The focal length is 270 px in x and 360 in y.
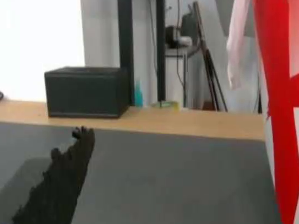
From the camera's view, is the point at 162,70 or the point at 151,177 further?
the point at 162,70

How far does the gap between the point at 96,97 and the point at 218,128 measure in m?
0.336

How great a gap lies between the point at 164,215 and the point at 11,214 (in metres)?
0.310

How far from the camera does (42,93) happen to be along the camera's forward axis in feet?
3.215

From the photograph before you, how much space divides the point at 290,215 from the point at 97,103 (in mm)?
596

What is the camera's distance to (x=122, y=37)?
983 millimetres

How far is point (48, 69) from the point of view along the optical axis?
957 millimetres

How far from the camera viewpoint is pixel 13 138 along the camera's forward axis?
64.9 cm

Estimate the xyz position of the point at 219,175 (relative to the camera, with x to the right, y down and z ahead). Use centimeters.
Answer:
(12.6, 8.5, 46.4)

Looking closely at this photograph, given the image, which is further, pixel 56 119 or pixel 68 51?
pixel 68 51

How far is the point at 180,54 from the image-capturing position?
196.2 cm

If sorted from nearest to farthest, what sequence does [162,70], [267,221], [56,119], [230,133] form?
[267,221] → [230,133] → [56,119] → [162,70]

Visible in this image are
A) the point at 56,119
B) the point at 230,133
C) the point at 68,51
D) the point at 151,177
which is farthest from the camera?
the point at 68,51

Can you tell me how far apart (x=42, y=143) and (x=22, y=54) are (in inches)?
17.64

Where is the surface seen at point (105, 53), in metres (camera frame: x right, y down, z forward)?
(-0.162, -0.165, 1.058)

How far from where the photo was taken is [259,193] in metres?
0.408

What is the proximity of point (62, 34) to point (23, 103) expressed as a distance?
0.214m

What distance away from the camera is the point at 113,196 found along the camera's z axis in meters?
0.420

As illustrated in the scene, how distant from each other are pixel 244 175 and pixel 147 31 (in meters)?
1.151

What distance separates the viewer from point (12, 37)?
38.21 inches

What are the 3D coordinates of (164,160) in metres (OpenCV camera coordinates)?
(0.031, 0.072, 0.524)

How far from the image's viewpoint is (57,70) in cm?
80.2

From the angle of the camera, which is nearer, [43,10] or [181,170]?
[181,170]
